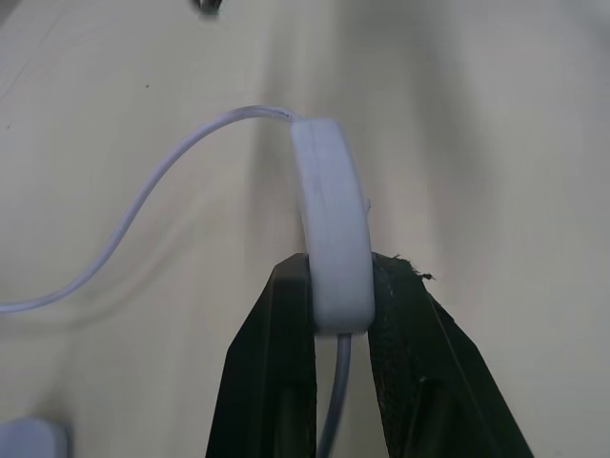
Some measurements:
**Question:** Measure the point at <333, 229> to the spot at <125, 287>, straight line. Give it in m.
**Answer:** 0.127 m

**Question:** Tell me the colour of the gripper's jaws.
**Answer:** The gripper's jaws are black.

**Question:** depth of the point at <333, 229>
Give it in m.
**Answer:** 0.080 m

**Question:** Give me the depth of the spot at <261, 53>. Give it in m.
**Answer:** 0.226 m

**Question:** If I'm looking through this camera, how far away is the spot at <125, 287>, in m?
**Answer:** 0.169 m

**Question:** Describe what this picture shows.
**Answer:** Dark gripper jaws hold a pale, block-shaped object with a cord coming out of each end, above a light surface.

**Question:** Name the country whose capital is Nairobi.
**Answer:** Kenya

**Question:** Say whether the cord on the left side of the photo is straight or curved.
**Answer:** Curved

